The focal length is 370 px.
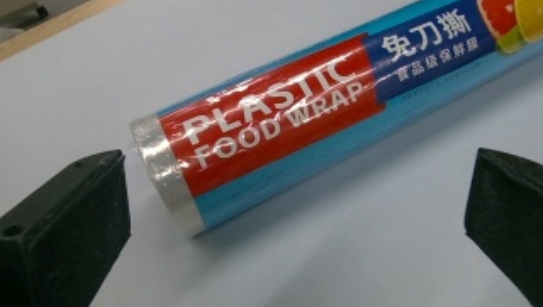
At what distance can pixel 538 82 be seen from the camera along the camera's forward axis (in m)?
0.225

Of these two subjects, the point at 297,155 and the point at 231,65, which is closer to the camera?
the point at 297,155

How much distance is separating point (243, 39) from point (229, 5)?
0.065m

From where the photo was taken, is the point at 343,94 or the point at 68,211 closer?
the point at 68,211

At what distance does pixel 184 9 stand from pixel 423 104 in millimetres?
254

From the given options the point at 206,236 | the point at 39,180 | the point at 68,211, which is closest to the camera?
the point at 68,211

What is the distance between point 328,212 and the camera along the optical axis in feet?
0.603

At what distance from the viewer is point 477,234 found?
0.094 meters

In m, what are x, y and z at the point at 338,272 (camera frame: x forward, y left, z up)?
(0.164, -0.029, -0.052)

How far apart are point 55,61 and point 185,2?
5.25 inches

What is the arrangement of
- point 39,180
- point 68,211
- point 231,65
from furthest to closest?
point 231,65
point 39,180
point 68,211

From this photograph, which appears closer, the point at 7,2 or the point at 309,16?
the point at 309,16

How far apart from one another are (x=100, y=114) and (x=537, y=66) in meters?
0.289

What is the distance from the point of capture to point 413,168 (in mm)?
195

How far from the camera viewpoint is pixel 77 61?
30.7 centimetres

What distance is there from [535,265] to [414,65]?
0.118m

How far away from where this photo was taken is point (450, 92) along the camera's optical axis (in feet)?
0.629

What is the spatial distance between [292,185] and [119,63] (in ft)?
0.633

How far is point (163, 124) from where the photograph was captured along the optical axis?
0.155 meters

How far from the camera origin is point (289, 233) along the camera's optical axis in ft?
0.586

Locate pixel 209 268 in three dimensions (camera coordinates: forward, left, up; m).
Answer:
(0.172, 0.029, -0.054)

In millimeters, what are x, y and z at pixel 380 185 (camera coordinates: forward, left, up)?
(190, -56, -16)

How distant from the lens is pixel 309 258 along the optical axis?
0.557 feet
